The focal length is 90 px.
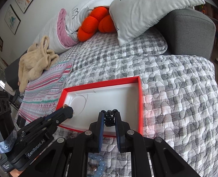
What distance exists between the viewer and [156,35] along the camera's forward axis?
1.003 ft

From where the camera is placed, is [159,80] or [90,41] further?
[90,41]

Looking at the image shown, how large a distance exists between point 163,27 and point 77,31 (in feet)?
2.411

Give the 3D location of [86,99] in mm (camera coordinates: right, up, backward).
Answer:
(-48, -24, -189)

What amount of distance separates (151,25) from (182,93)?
24.7 centimetres

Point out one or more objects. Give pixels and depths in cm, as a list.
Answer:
- red-rimmed tray [140, 104]: 11.3 cm

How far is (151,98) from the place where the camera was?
0.555 ft

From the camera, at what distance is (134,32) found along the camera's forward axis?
281 mm

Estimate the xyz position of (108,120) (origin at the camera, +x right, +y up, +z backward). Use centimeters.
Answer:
(-0.1, -4.5, -12.1)

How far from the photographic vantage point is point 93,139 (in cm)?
6.8

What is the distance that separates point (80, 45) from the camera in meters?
0.726

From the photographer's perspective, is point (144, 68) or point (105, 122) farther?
point (144, 68)

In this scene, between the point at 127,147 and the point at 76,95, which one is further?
the point at 76,95

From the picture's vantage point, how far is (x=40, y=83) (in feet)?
2.073

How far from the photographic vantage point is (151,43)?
286 millimetres

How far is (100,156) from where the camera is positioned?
0.456ft

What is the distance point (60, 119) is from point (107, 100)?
0.297 feet

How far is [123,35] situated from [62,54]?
72.4 centimetres
